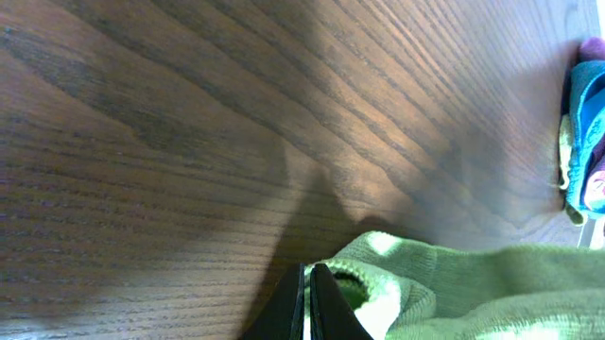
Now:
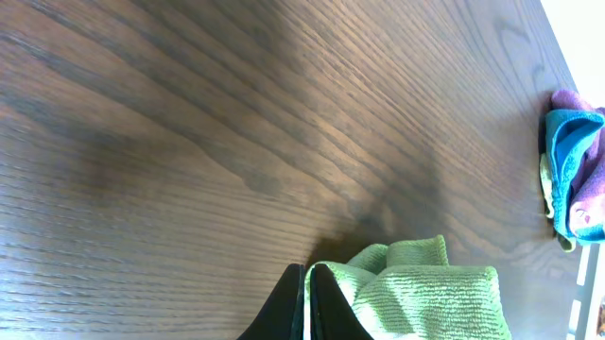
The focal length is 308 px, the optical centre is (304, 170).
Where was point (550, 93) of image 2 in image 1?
[579, 41]
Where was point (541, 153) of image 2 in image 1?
[563, 114]
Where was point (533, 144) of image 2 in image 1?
[557, 101]
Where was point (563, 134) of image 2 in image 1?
[592, 91]
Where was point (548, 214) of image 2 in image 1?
[562, 185]
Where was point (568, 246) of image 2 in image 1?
[579, 220]
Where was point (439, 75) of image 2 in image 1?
out of view
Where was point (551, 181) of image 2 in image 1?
[572, 147]
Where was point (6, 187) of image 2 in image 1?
out of view
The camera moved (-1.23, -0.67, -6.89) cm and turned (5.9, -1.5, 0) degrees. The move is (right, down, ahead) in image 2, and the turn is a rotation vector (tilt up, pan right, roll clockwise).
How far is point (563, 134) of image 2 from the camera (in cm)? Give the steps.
Same point in image 1: (592, 91)
Lens distortion: small
Without the rotation = (592, 91) rotated by (-5.9, 1.5, 0) degrees = (601, 123)
Disparity in x = 601 - 563 = 38 px
Pixels from centre = 601 - 304 = 297 px
Depth = (focal length × move right - pixels from centre × move ahead) / disparity = (308 × (-1.23) - 297 × (-6.89)) / 38 = (-378.84 - (-2046.33)) / 38 = 1667.49 / 38 = 43.9 cm
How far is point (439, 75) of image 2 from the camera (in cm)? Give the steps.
Same point in image 1: out of view, so can't triangulate
Estimated depth ≈ 27.0 cm
